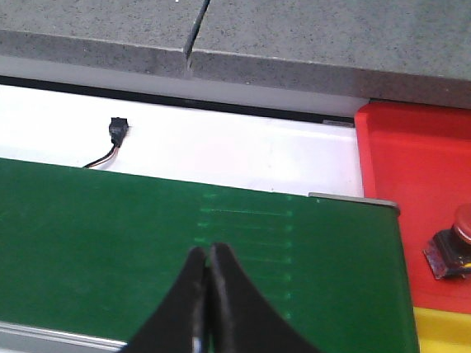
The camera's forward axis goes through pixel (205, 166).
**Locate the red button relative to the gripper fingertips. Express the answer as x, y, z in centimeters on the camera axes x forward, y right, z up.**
(22.7, 21.4, -0.8)

